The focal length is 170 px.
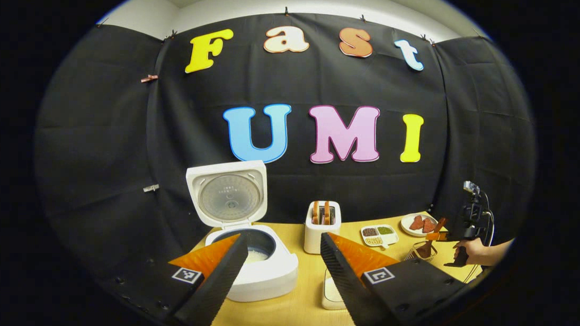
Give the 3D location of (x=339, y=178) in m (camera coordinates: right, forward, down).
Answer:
(0.232, 0.772, 0.081)

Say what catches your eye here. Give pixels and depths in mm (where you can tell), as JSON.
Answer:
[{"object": "white toaster", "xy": [322, 227], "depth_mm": 527}, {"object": "small white rice container", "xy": [330, 294]}, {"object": "wire chopstick holder", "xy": [422, 251]}, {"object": "white rice cooker", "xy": [265, 274], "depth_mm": 304}]

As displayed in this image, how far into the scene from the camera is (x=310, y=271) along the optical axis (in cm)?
46.1

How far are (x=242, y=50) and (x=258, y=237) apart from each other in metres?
0.973

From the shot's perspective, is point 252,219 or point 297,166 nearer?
point 252,219

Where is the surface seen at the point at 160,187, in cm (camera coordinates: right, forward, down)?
(-75.7, 77.6, 17.1)

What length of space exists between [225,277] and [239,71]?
87.8cm

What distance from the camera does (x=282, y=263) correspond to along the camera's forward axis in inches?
13.40

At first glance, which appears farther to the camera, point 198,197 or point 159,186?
point 159,186

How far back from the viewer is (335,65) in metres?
0.680

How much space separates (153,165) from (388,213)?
4.531 ft

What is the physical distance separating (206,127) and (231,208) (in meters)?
0.488

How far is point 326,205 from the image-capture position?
600 mm

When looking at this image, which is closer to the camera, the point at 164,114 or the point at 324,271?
the point at 324,271

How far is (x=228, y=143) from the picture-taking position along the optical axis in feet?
2.497

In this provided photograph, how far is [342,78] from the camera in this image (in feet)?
2.274

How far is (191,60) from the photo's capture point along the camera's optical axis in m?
0.658

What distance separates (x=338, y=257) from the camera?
0.098 m
